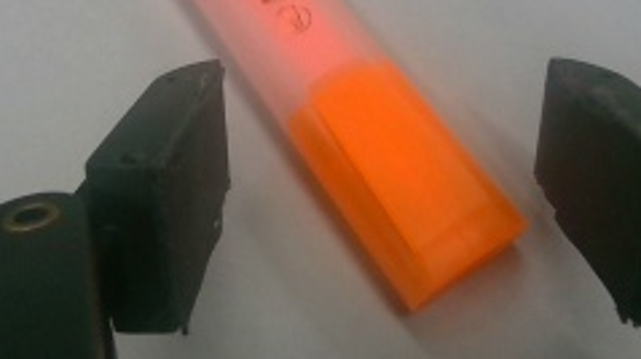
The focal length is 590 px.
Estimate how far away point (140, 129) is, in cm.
7.4
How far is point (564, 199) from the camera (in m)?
0.087
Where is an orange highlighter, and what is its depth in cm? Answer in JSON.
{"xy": [433, 218], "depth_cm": 9.5}
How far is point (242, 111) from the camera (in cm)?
12.1
